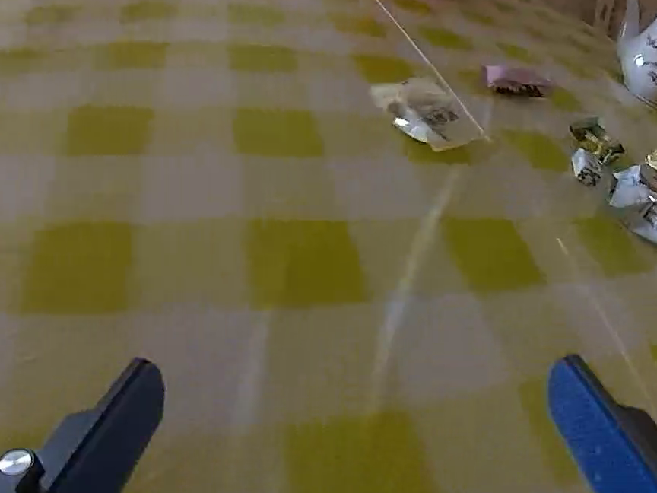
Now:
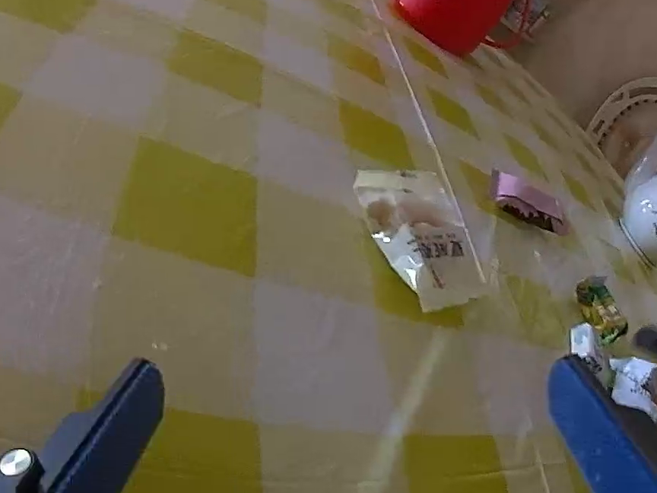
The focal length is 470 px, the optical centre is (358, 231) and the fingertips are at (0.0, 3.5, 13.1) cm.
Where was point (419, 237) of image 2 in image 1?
[423, 114]
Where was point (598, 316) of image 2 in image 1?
[593, 144]
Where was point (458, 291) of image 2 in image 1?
[460, 139]
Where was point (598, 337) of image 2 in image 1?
[596, 159]
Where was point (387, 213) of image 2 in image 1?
[399, 107]
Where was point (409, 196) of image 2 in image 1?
[410, 93]
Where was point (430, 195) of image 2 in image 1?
[426, 89]
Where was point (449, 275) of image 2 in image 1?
[451, 132]
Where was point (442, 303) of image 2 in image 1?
[448, 146]
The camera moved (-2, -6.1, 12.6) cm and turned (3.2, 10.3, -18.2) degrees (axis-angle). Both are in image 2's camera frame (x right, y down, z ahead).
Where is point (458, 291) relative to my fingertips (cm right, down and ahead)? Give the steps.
In image 1: (460, 139)
Lens distortion: small
Without the rotation = (460, 139) rotated by (-3.2, -10.3, 18.2) degrees = (393, 190)
Shift in y = 190 − 291 = -101 px
Pixels from centre = 190 − 231 = -41 px
Depth = (focal length × move down − pixels from centre × move ahead) / shift = (470 × (-6.1) − (-41) × 12.6) / (-101) = (-2867 − (-516.6)) / (-101) = -2350.4 / (-101) = 23.3 cm
Right of the camera ≈ 5.1 cm
Down from the camera ≈ 3.1 cm
From the fingertips = (right, down, depth) − fingertips = (5.1, 3.1, 23.3) − (0.0, 3.5, 13.1) = (5.1, -0.4, 10.2) cm
Would the fingertips close on that exact spot? no
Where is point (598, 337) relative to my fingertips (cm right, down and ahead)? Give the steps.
In image 1: (596, 159)
Lens distortion: significant, but it mostly cancels in the depth
Without the rotation = (596, 159) rotated by (-3.2, -10.3, 18.2) degrees = (504, 249)
Shift in x = 504 − 598 = -94 px
Pixels from centre = 504 − 358 = 146 px
Depth = (focal length × move right − pixels from centre × move ahead) / shift = (470 × (-2) − 146 × 12.6) / (-94) = (-940 − 1839.6) / (-94) = -2779.6 / (-94) = 29.6 cm
Right of the camera ≈ 17.1 cm
Down from the camera ≈ 7.5 cm
From the fingertips = (right, down, depth) − fingertips = (17.1, 7.5, 29.6) − (0.0, 3.5, 13.1) = (17.1, 4.0, 16.5) cm
Would the fingertips close on that exact spot? no
